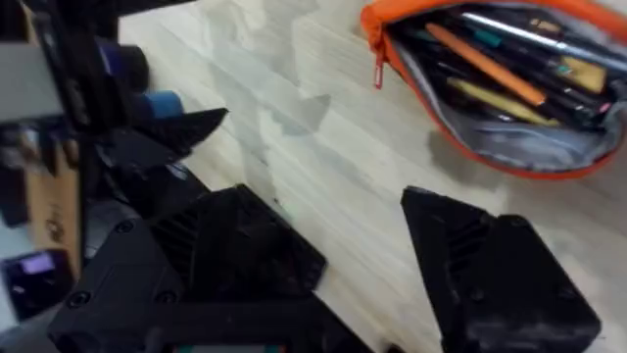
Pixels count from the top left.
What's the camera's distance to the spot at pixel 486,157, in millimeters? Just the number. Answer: 258
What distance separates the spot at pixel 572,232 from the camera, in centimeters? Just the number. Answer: 31.1
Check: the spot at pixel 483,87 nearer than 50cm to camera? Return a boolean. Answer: true
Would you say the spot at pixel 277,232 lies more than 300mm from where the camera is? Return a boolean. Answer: true
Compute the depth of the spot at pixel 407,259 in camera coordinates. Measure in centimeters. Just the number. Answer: 42.6
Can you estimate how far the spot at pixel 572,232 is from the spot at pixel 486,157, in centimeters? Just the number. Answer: 13.0
